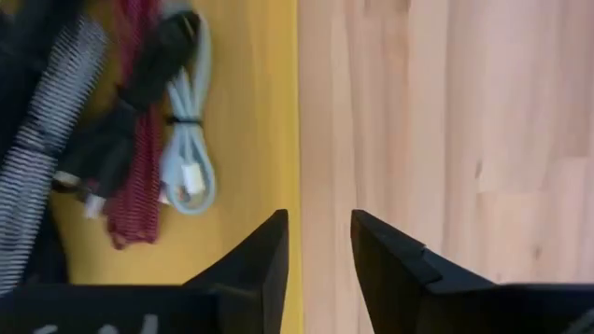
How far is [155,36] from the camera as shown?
0.459ft

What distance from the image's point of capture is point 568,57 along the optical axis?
0.187 meters

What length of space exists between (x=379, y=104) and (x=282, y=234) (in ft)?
0.422

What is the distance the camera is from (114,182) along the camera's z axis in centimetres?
15.8

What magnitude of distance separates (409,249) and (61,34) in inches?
7.20

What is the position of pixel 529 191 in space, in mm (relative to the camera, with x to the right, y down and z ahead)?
(155, 17, 200)

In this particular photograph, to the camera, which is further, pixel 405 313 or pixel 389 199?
pixel 389 199

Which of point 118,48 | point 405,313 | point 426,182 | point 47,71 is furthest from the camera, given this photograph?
point 426,182

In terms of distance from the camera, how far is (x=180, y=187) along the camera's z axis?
0.571 ft

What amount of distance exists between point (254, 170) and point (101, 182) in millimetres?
82

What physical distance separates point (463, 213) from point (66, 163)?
0.779 feet

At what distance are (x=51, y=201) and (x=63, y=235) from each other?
23 mm

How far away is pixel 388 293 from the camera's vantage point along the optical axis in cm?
7.4

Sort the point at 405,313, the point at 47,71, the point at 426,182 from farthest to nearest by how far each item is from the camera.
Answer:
the point at 426,182 > the point at 47,71 > the point at 405,313

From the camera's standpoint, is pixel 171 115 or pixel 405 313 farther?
pixel 171 115

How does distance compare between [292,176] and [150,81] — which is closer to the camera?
[150,81]

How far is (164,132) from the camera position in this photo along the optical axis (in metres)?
0.169

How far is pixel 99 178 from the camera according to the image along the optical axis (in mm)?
155

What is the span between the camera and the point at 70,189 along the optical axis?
0.537ft

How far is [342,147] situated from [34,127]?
16.4 centimetres

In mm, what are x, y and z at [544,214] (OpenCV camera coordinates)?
(167, 32, 203)

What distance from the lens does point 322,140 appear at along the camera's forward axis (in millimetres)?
186

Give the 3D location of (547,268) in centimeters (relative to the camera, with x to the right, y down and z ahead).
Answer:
(17.6, 7.1, 21.0)
